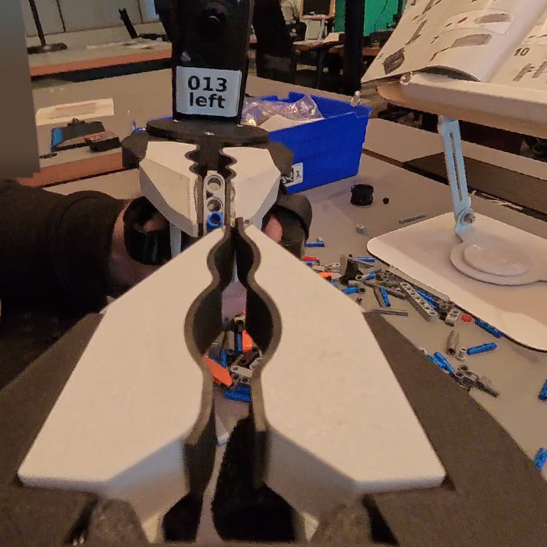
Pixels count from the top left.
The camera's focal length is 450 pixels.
In this image, the depth of the white book stand at 509,269 is roughly 45.4 centimetres.
The vector from the surface at 183,377 to the white book stand at 509,269 has a length of 44.6 centimetres.
The estimated distance from the surface at 441,322 to the surface at 361,448 is 36.2 centimetres.
Of the surface at 477,110 and the surface at 361,448, the more distant from the viewpoint is the surface at 477,110.
Seen from the camera, the surface at 441,322 lies at a depth of 40.7 centimetres.
Looking through the camera, the surface at 166,138 is about 24.5 centimetres away.
Along the optical axis, the surface at 509,177 is offset behind the surface at 157,201 by 50.5 centimetres.
The distance from the camera to the surface at 183,377 comes out to 7.8 centimetres.
